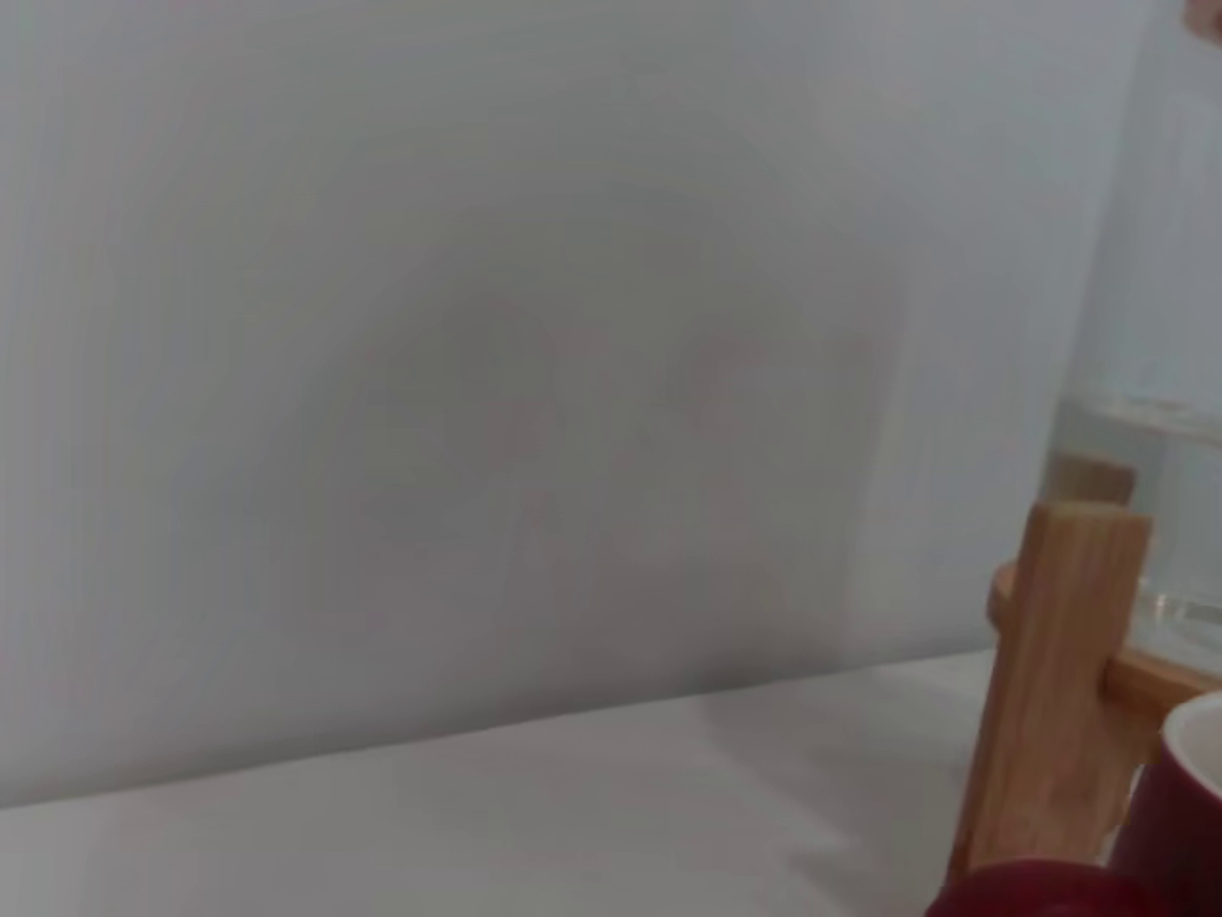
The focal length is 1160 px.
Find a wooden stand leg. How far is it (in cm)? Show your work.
Location: (1058, 753)
Edge pixels: (991, 682), (1124, 711)
Size in pixels = sqrt((1124 - 991)^2 + (711 - 682)^2) = 136 px
Physical size ≈ 4.0 cm
Depth = focal length * physical size / size in pixels = 1160 * 4.0 / 136 = 34.1 cm
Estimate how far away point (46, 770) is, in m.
0.37
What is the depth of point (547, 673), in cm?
46.9
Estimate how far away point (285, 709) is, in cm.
40.8
